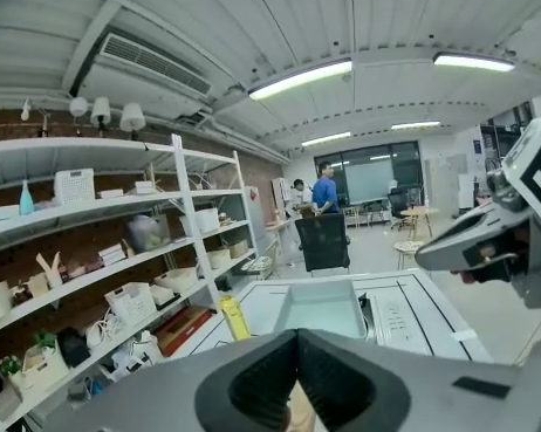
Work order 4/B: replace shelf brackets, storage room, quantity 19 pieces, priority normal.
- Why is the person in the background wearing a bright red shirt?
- The shirt isn't red; the person standing in the background is wearing a blue one.
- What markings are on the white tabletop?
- Dark straight lines
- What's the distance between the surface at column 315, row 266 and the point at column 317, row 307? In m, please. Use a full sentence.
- Going straight from the surface at column 315, row 266 to the point at column 317, row 307 covers 1.51 meters.
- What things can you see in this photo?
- There are white shelves with baskets and other items, a table with a tray and a yellow container, a dark chair, people in the background, and ceiling lights.
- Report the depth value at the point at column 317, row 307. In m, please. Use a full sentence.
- The distance from the camera to the point at column 317, row 307 is 0.37 meters.
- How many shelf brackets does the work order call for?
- 19 pieces
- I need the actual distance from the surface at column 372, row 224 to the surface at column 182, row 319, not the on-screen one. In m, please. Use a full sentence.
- Between the surface at column 372, row 224 and the surface at column 182, row 319, the distance is 5.54 meters.
